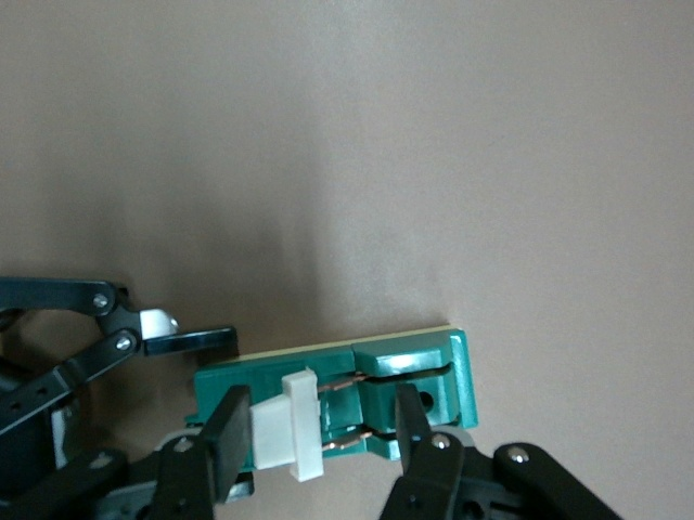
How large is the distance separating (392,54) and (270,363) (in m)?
0.166

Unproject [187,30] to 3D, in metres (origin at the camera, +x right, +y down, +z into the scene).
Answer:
(-0.082, -0.116, 0.209)

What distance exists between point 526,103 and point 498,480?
0.625 ft

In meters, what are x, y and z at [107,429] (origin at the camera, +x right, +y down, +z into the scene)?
(-0.114, 0.079, 0.196)

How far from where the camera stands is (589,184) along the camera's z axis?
22.1 cm

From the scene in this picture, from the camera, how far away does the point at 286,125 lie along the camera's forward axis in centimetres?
21.1

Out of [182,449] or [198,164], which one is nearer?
[182,449]

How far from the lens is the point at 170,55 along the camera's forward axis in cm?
20.8

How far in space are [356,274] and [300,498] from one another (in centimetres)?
11.2

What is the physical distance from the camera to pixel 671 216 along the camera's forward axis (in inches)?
8.82

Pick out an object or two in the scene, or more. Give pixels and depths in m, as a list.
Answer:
- switch (429, 363): 0.164 m

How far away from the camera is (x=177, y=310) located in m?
0.202

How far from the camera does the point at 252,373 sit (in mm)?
175

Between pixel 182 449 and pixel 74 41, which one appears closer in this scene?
pixel 182 449

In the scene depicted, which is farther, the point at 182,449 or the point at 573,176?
the point at 573,176

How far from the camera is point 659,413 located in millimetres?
218

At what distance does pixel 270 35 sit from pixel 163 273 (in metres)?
0.132

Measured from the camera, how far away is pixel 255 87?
211 millimetres
